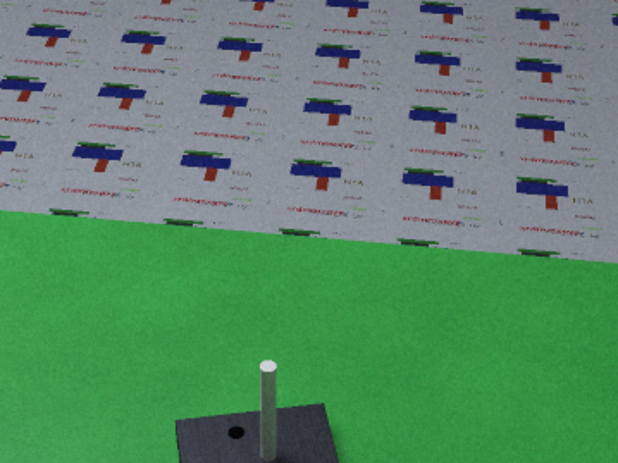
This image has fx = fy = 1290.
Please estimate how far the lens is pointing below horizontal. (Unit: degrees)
39

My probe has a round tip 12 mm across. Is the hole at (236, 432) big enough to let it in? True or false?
false

